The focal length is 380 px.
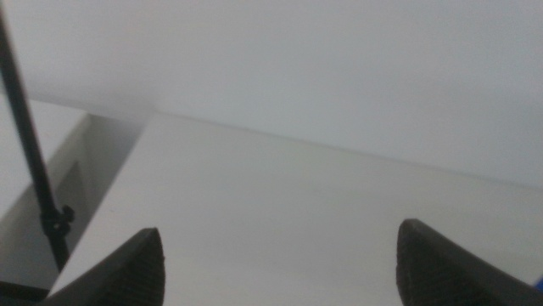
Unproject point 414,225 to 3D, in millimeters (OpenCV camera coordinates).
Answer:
(39, 20, 107)

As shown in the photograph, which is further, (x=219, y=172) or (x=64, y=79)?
(x=64, y=79)

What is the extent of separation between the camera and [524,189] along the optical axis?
68.8 centimetres

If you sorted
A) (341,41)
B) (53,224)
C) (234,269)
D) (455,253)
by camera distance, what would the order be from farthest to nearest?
(341,41), (53,224), (234,269), (455,253)

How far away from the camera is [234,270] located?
47.1 centimetres

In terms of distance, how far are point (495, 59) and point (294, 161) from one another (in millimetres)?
341

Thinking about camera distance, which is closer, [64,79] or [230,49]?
[230,49]

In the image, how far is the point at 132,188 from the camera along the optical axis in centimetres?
54.8

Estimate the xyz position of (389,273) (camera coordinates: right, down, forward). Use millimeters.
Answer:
(148, 154, 503)

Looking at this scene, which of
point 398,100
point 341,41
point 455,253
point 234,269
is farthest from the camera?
point 398,100

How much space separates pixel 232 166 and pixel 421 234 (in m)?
0.524

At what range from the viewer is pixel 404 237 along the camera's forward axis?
4.34 inches

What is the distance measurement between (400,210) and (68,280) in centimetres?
46.0

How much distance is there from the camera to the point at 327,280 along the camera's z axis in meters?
0.480

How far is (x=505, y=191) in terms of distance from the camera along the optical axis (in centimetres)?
67.3

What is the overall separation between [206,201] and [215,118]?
0.610ft

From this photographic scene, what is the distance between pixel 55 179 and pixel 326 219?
400 mm

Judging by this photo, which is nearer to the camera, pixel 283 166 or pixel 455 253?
pixel 455 253

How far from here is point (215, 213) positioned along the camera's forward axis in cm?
53.4

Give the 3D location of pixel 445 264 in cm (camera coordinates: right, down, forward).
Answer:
(3.9, 2.5, 8.8)

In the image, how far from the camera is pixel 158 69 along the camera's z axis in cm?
62.7

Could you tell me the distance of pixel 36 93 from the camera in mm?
678

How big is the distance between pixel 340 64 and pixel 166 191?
0.326 m
